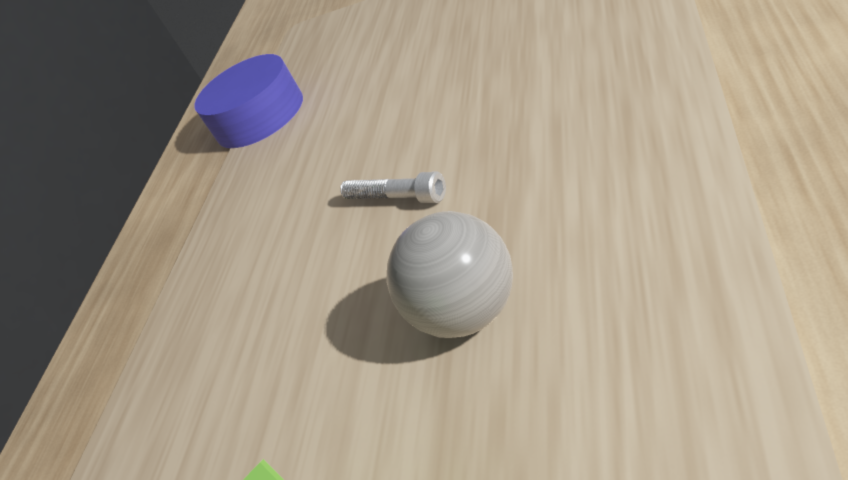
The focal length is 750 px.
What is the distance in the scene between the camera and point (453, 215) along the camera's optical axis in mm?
229

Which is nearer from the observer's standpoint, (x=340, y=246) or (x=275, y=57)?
(x=340, y=246)

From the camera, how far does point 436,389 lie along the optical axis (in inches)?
9.14

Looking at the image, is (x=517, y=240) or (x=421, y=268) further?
(x=517, y=240)

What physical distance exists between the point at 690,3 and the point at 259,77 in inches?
8.53

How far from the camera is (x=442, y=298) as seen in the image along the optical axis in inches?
8.59

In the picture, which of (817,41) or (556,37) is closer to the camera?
(817,41)

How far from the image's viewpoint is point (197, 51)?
3245mm

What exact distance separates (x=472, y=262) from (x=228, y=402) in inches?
4.22

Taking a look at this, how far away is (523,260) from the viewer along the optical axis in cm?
25.8

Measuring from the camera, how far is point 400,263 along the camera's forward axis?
0.22 metres

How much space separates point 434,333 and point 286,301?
8.4cm

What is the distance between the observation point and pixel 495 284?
22.2 centimetres

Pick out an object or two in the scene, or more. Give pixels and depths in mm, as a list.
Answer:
- ball (449,274): 217 mm

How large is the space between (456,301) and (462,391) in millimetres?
30

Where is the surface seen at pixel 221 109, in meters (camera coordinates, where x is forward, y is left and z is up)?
(0.388, 0.105, 0.068)

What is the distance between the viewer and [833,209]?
22.6cm

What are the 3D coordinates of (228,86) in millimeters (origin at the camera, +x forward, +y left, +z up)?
(406, 106, 83)
